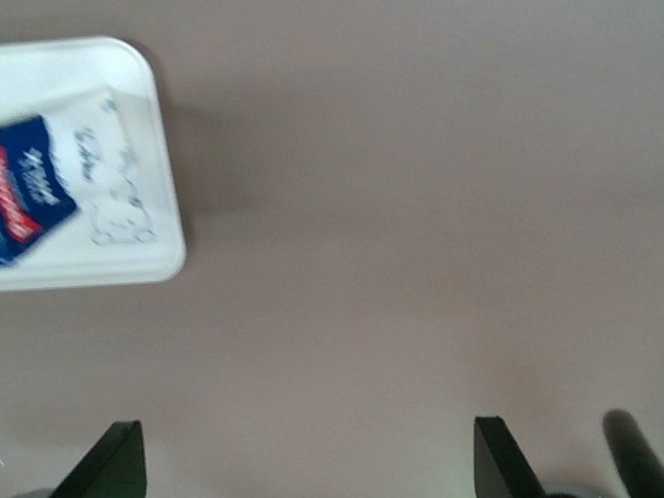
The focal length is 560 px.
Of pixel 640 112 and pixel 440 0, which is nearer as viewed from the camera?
pixel 440 0

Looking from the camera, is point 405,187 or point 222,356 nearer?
point 405,187

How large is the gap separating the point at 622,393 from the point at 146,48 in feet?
1.869

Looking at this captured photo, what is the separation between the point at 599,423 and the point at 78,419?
0.564 meters

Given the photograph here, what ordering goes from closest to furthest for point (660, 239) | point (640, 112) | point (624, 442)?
point (624, 442)
point (640, 112)
point (660, 239)

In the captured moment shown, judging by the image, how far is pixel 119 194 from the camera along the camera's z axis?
50.8cm

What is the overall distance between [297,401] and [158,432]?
0.160 meters

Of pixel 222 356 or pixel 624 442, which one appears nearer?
pixel 624 442

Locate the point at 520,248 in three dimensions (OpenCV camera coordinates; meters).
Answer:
(0.176, -0.001, 0.519)

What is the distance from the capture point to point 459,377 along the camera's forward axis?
58.1 centimetres

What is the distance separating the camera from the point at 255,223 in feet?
1.704

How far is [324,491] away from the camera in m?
0.652

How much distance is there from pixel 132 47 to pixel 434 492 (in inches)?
22.03

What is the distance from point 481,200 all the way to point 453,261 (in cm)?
6.4

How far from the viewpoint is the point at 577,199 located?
49.7cm

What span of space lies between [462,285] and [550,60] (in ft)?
0.713

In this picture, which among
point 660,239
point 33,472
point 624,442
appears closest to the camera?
point 624,442

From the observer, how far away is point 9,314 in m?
0.572

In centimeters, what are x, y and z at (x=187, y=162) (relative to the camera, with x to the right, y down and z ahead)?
(-12.8, -7.7, 49.7)

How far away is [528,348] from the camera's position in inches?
22.18

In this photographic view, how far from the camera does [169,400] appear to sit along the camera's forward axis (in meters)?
0.608

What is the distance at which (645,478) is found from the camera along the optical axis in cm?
12.1

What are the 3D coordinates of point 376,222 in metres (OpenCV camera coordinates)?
(0.041, -0.025, 0.514)
